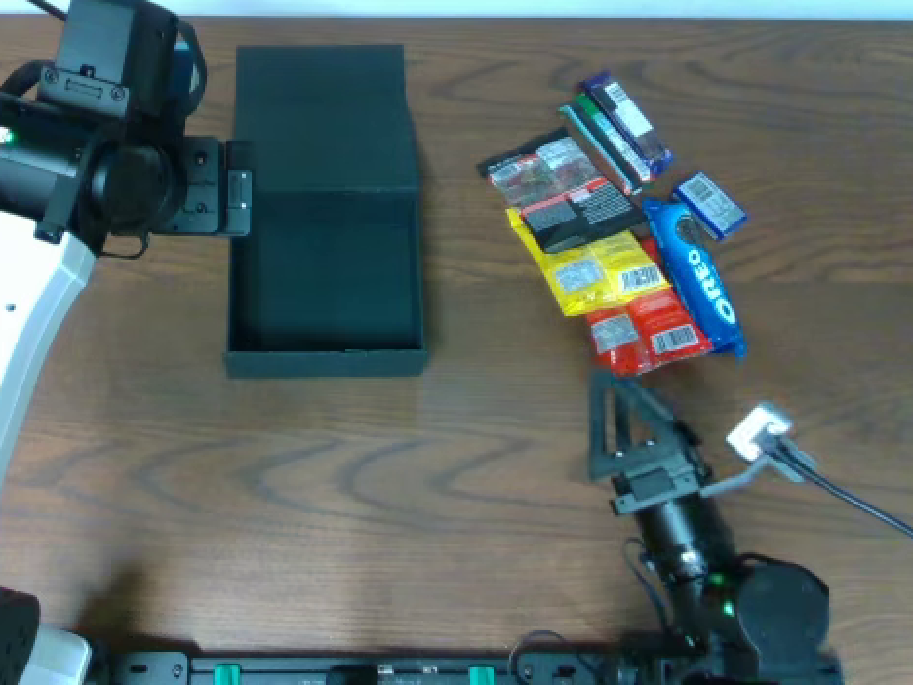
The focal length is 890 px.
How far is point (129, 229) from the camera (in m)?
0.610
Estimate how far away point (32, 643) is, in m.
0.491
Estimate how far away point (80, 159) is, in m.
0.423
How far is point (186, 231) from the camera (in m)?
0.604
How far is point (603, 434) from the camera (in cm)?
62.4
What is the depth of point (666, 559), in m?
0.634
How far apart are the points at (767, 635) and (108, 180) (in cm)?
46.6
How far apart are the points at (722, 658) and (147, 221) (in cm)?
47.4
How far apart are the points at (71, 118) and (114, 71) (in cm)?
5.5
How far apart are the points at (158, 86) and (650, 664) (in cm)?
55.3
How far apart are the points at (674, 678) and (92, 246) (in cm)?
47.8
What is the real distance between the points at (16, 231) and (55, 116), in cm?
6.2
